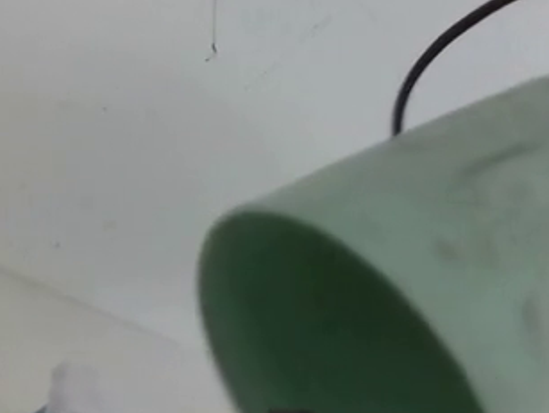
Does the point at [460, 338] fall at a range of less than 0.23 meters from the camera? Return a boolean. true
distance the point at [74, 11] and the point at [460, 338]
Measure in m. around 0.442 meters
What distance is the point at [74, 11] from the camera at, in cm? around 57.3 centimeters
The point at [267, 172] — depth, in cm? around 71.6 centimeters
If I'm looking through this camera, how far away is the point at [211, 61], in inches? around 25.1 inches
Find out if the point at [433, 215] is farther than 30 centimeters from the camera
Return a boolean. false
